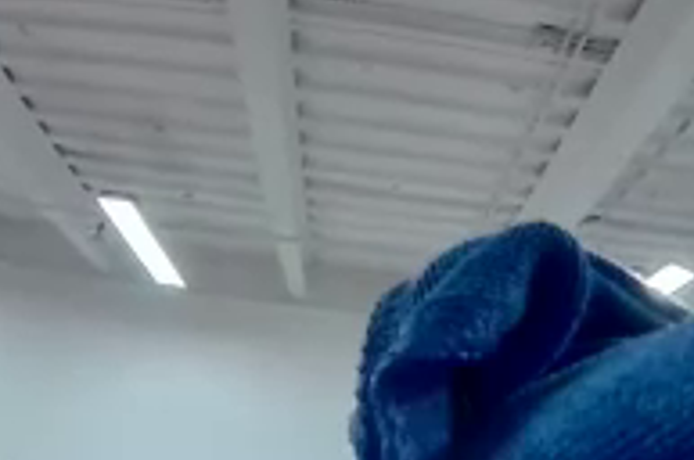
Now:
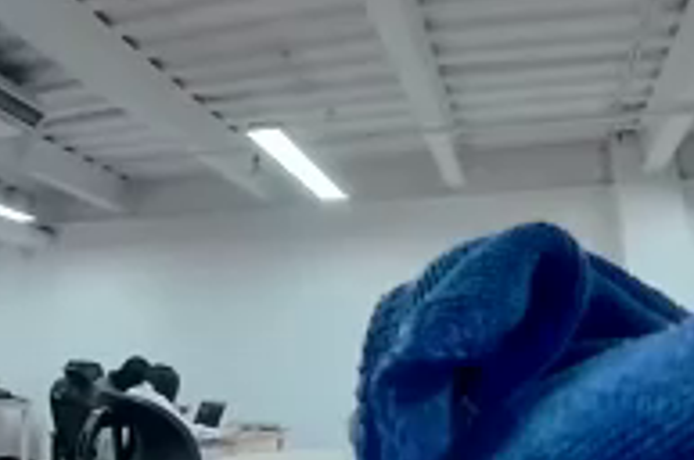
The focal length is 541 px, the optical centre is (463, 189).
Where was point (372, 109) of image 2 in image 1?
[228, 203]
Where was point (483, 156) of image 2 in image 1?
[330, 272]
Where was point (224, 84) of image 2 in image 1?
[89, 142]
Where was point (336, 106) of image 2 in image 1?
[194, 191]
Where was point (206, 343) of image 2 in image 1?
[1, 403]
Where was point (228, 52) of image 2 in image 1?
[101, 112]
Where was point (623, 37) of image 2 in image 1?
[482, 188]
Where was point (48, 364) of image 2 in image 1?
out of view
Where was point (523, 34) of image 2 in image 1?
[389, 166]
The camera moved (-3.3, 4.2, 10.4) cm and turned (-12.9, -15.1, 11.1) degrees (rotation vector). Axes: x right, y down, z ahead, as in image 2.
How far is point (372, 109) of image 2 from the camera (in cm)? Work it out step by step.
Same point in image 1: (228, 203)
Lens distortion: too large to triangulate
Estimated depth ~ 369.0 cm
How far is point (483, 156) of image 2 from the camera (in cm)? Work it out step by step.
Same point in image 1: (330, 272)
Lens distortion: small
With the camera's turn undone = (330, 272) rotated by (12.9, 15.1, -11.1) degrees = (482, 159)
Shift in y = 159 - 156 = 3 px, too small to triangulate
Estimated depth ~ 421.7 cm
